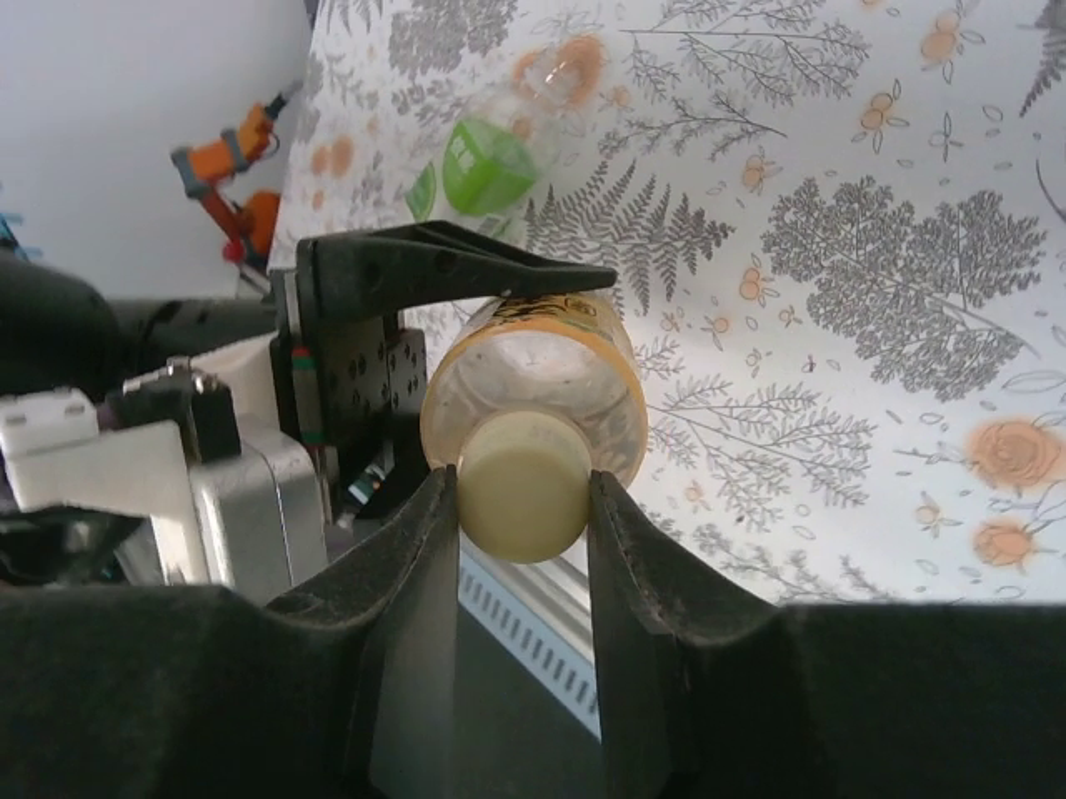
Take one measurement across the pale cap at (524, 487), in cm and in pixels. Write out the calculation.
Real size ≈ 3.4 cm
Edge pixels: (524, 410), (524, 563)
Apparent size = 563 − 410 = 153 px
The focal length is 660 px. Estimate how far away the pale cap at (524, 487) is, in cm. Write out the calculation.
Distance = focal length × real size ÷ apparent size = 660 × 3.4 ÷ 153 = 14.7 cm
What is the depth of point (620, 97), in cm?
40.4
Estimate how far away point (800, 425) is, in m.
0.332
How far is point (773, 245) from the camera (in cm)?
34.0
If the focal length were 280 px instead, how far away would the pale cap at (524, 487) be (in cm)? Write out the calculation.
Distance = focal length × real size ÷ apparent size = 280 × 3.4 ÷ 153 = 6.2 cm
